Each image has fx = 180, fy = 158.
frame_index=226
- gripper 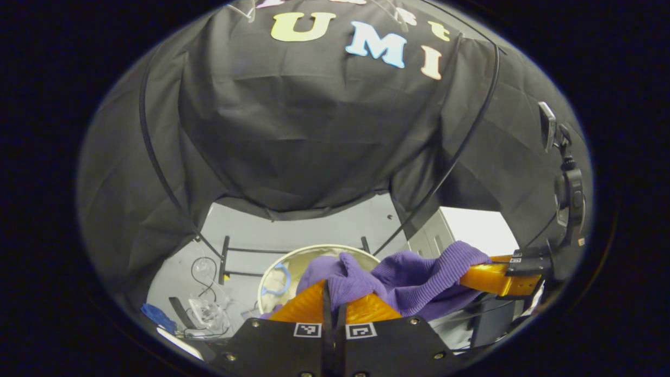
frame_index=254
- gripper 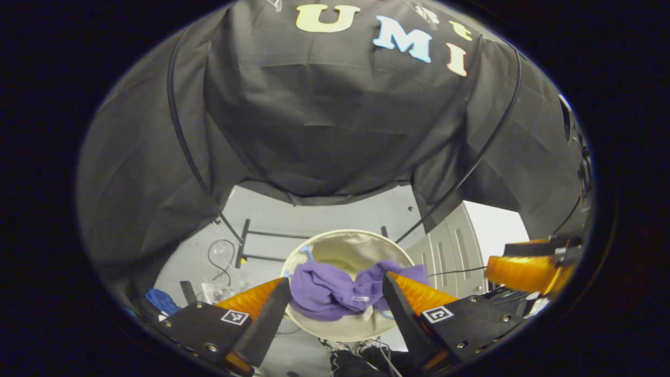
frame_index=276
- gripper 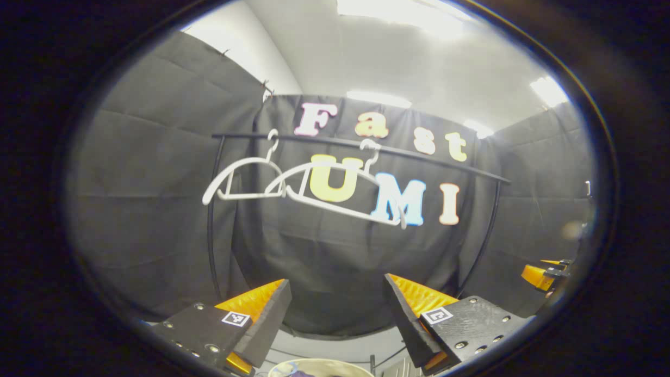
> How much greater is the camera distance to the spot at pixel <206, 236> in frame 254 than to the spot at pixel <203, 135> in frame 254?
approx. 11.6 centimeters
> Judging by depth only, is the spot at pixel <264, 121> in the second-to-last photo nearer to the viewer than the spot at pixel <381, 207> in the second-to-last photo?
yes
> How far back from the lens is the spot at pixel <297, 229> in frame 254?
approx. 102.1 centimeters
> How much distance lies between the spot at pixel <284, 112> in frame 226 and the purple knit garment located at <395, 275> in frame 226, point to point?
approx. 83.9 centimeters
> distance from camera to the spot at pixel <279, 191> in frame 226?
approx. 103.7 centimeters
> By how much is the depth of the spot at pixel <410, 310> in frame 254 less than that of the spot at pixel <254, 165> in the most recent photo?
105.2 centimeters
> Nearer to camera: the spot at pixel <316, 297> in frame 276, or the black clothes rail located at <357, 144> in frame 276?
the black clothes rail located at <357, 144> in frame 276
